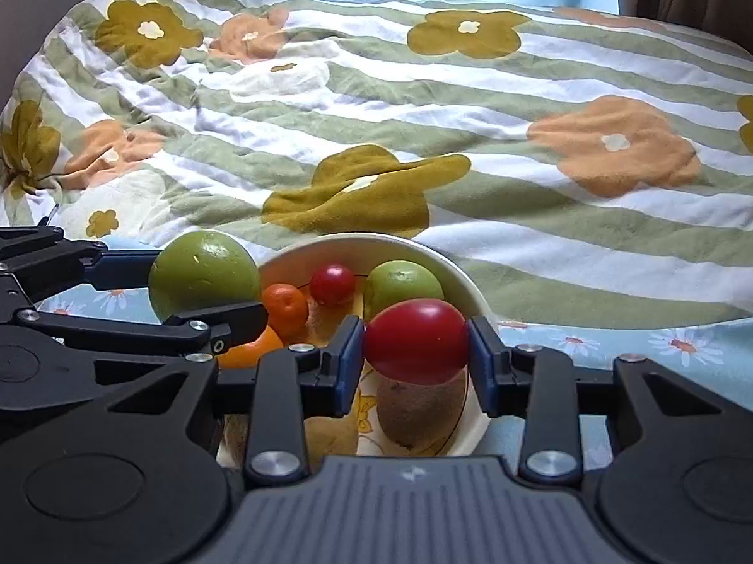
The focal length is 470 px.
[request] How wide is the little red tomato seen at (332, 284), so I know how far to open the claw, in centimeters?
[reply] 3.2
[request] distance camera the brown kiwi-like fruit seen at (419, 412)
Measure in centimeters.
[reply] 23.8
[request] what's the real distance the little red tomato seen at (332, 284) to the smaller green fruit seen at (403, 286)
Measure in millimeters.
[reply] 62
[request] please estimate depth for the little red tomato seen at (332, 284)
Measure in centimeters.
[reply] 31.7
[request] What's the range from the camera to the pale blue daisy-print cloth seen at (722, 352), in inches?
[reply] 10.9
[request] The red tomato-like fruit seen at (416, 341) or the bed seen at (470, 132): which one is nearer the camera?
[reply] red tomato-like fruit
